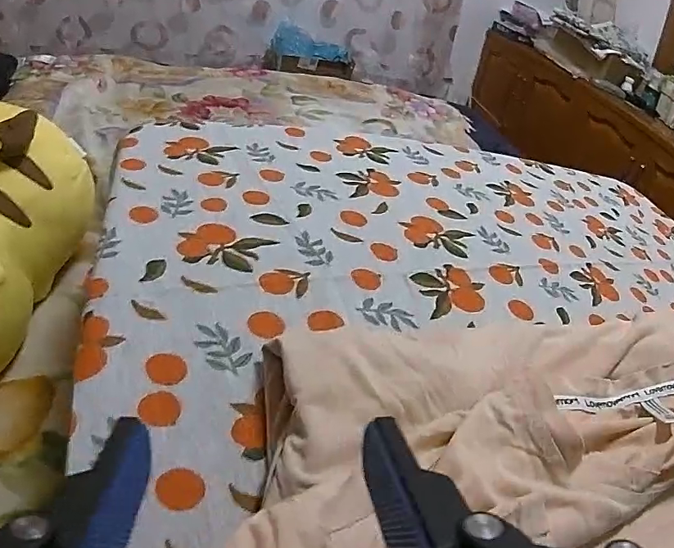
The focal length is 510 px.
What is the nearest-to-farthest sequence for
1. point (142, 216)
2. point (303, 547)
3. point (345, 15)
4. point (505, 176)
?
point (303, 547)
point (142, 216)
point (505, 176)
point (345, 15)

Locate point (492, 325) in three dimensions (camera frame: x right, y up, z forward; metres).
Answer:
(0.097, -0.031, 0.303)

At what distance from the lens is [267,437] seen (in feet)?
0.736

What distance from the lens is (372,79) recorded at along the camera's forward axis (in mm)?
2294

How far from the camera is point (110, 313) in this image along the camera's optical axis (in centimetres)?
25.6

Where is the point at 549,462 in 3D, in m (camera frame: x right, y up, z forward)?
(0.109, -0.091, 0.224)

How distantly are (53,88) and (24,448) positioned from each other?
37.32 inches

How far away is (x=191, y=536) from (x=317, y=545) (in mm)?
63

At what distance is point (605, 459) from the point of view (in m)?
0.235

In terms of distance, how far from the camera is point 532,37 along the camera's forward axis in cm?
203.5

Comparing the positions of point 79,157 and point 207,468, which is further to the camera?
point 79,157

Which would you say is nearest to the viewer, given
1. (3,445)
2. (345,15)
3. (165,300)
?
(165,300)

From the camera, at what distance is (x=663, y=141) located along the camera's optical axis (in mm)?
1415

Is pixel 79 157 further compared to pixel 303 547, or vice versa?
pixel 79 157

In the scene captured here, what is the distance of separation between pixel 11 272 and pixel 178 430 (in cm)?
37.4

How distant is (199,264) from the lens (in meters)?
0.306

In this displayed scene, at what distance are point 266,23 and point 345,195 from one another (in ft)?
6.367

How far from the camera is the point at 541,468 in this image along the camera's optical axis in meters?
0.222

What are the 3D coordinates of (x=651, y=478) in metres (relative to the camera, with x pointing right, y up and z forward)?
(0.181, -0.108, 0.225)

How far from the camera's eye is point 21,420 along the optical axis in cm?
42.9

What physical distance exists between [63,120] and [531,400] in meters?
1.046

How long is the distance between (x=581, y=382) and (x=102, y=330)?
0.945ft

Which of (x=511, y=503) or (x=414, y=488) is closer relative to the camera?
(x=414, y=488)
